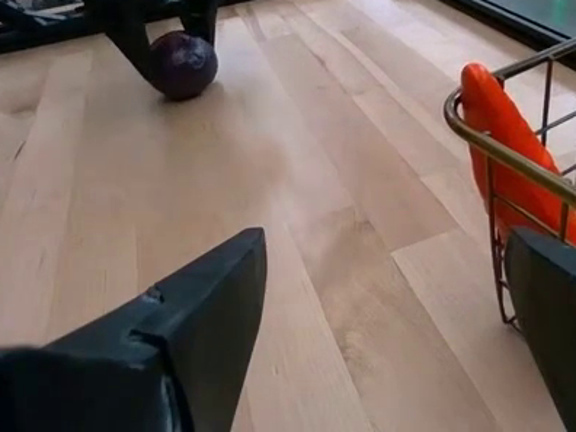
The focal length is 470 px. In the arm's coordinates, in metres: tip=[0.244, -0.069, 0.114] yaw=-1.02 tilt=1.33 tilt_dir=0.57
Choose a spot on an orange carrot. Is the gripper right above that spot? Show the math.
Orange carrot: pixel (496, 115)
Where the gripper would land: below the image
Error right in the image ≈ 0.042 m
Error up in the image ≈ 0.057 m
Image right, in the arm's axes = (cos(yaw), sin(yaw)) = (cos(-1.02), sin(-1.02)) = (0.523, -0.852)
Image up, in the arm's axes = (-sin(yaw), cos(yaw)) = (0.852, 0.523)
Move = error right × image right + error up × image up = 0.042 × (0.523, -0.852) + 0.057 × (0.852, 0.523) = (0.071, -0.006) m
New position = tip + move = (0.244, -0.069) + (0.071, -0.006) = (0.315, -0.075) m
Distance to move = √(0.071² + (-0.006)²) = 0.071 m
Lined up (within 0.02 m)? 0.071 ≥ 0.02, so no
